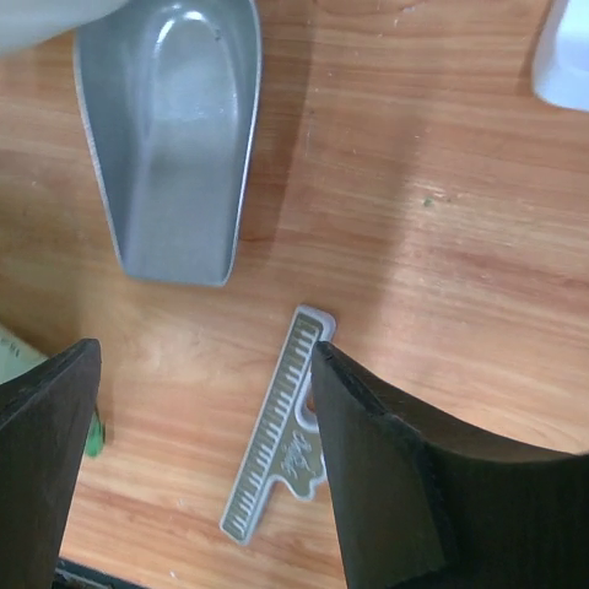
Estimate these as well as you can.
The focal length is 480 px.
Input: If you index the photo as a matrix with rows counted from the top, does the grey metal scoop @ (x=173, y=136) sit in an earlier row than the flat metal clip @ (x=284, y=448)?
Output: Yes
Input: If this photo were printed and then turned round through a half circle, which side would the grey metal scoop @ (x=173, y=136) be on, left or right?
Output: Right
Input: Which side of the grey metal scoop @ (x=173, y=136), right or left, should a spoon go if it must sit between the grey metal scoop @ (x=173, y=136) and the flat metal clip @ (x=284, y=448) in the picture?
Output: Right
